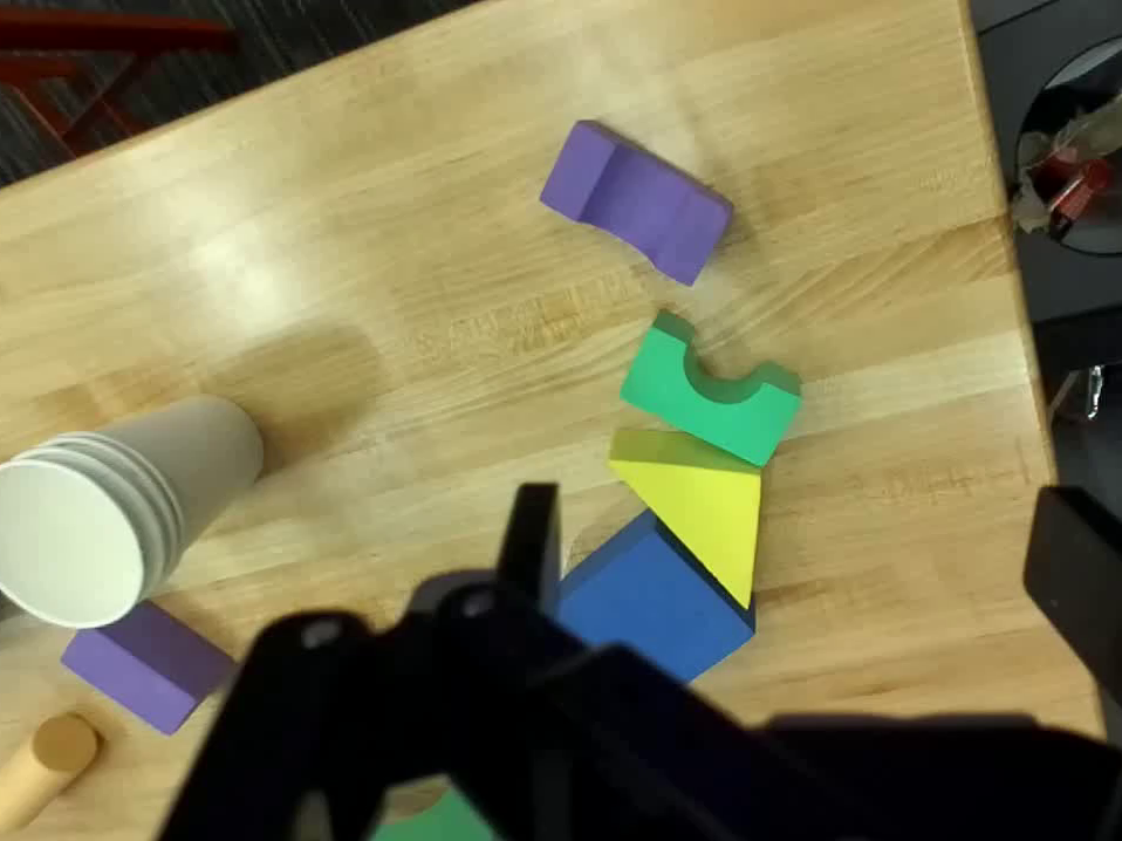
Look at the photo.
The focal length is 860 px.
width of the notched purple block at (638, 202)?
Answer: 1.5 inches
how long is the notched purple block at (638, 202) actually, not in the image
Answer: 3.0 inches
Between the yellow triangular block at (716, 503) and the notched purple block at (638, 202), how far is it?
Answer: 5.5 inches
Say the depth of the small notched green block at (709, 418).
Answer: 15.2 inches
